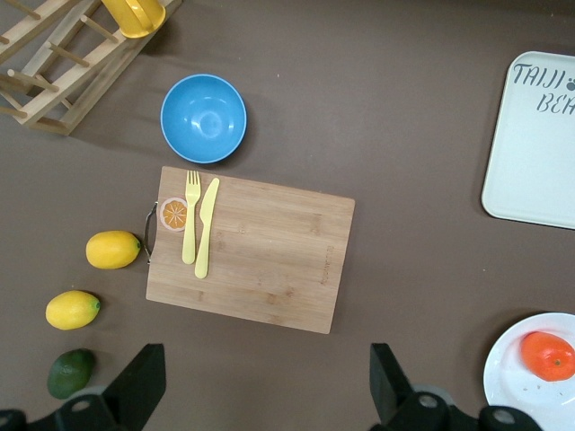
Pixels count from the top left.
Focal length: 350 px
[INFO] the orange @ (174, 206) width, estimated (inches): 2
